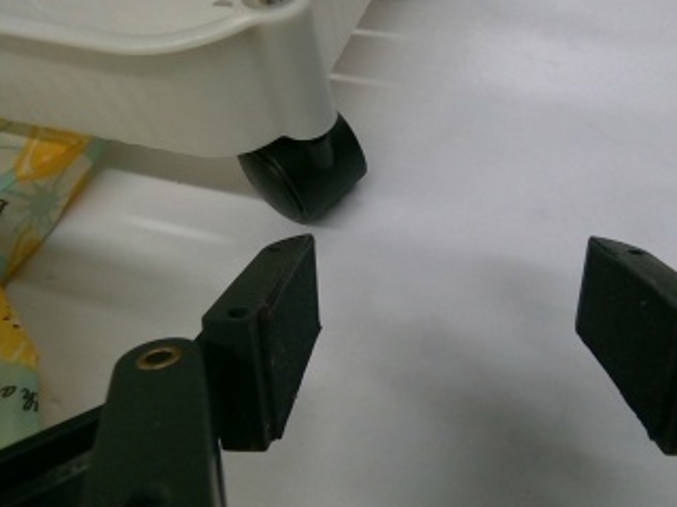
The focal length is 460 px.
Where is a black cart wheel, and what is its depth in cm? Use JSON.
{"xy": [304, 168], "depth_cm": 13.8}
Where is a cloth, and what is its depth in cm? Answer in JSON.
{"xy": [3, 211], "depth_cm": 14.8}
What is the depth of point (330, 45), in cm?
13.3
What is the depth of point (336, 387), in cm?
13.1
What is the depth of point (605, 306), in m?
0.09
